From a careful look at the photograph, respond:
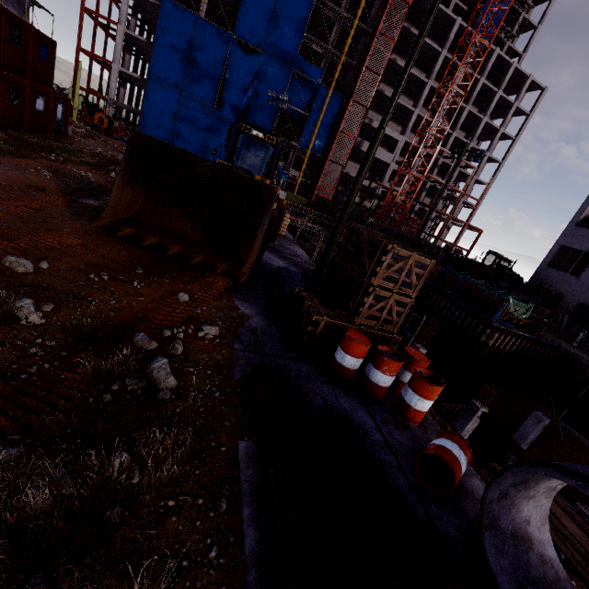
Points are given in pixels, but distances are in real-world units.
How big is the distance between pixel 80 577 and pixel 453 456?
168 inches

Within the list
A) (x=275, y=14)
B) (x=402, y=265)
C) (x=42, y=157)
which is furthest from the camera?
(x=275, y=14)

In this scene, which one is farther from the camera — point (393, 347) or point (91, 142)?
point (91, 142)

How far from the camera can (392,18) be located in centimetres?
3744

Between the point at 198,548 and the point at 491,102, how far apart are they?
6453 cm

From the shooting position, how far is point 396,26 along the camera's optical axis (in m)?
40.3

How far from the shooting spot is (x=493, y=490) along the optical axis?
3.42 meters

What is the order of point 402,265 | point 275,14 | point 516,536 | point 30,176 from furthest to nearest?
point 275,14 > point 30,176 > point 402,265 > point 516,536

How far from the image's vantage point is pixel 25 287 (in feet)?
15.7

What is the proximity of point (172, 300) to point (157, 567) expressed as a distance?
4423 mm

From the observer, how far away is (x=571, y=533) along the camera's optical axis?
459cm

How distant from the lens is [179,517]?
272 cm

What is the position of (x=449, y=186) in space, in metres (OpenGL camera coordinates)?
(25.06, 17.48, -47.59)

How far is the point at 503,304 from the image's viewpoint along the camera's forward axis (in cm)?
1814

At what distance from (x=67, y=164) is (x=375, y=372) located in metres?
16.4

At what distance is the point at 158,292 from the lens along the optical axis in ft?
20.1

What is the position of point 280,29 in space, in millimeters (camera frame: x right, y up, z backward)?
(-1759, 32625, -36312)

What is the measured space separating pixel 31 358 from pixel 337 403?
4.43 m

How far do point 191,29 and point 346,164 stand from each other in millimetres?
27737

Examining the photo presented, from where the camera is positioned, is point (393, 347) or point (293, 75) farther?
point (293, 75)

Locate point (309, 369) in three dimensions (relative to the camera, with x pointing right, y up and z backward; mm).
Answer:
(297, -1466, -5758)

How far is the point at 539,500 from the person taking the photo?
3.76 m

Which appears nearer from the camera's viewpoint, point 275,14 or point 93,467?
point 93,467
